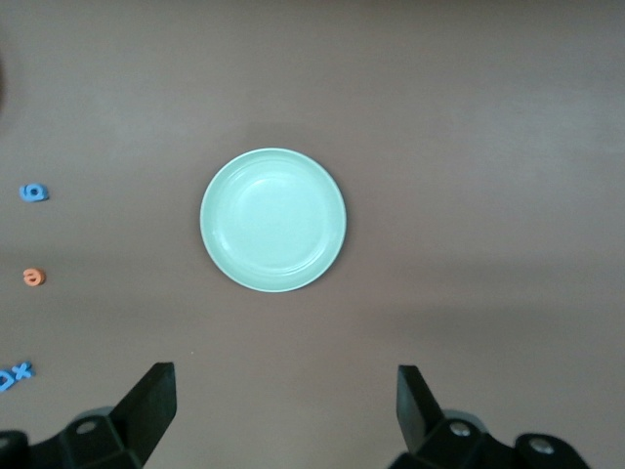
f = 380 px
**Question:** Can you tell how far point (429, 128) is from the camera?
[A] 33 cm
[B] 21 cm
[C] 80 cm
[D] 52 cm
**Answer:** D

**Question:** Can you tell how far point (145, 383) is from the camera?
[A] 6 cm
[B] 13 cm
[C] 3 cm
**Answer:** B

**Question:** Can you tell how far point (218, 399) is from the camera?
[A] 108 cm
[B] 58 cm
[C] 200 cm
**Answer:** B

